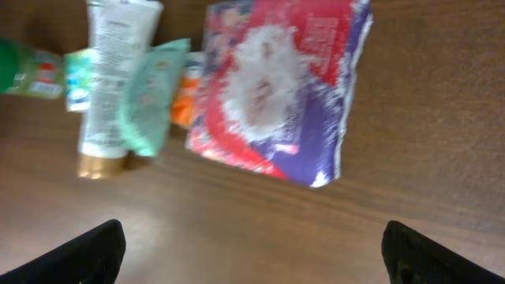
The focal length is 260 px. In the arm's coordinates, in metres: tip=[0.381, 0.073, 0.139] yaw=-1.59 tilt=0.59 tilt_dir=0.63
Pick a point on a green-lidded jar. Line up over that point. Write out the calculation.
Green-lidded jar: at (32, 72)
Going straight down, the gripper lands at: (312, 183)
Offset right in the picture ≈ -0.343 m
Offset up in the picture ≈ 0.127 m
Picture right, in the arm's axes = (cos(yaw), sin(yaw)) = (cos(-1.59), sin(-1.59)) = (-0.019, -1.000)
Picture up, in the arm's axes = (-sin(yaw), cos(yaw)) = (1.000, -0.019)
Move = offset right * picture right + offset up * picture up = -0.343 * (-0.019, -1.000) + 0.127 * (1.000, -0.019) = (0.134, 0.341) m
New position = tip + move = (0.381, 0.073) + (0.134, 0.341) = (0.515, 0.414) m
Length of the move = sqrt(0.134^2 + 0.341^2) = 0.366 m
Already lined up (within 0.02 m)? 0.366 >= 0.02, so no
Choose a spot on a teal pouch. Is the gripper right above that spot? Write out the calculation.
Teal pouch: at (153, 84)
Going straight down, the gripper lands at: (312, 183)
Offset right in the picture ≈ -0.145 m
Offset up in the picture ≈ 0.094 m
Picture right, in the arm's axes = (cos(yaw), sin(yaw)) = (cos(-1.59), sin(-1.59)) = (-0.019, -1.000)
Picture up, in the arm's axes = (-sin(yaw), cos(yaw)) = (1.000, -0.019)
Move = offset right * picture right + offset up * picture up = -0.145 * (-0.019, -1.000) + 0.094 * (1.000, -0.019) = (0.097, 0.143) m
New position = tip + move = (0.381, 0.073) + (0.097, 0.143) = (0.478, 0.216) m
Length of the move = sqrt(0.097^2 + 0.143^2) = 0.173 m
Lined up (within 0.02 m)? 0.173 >= 0.02, so no
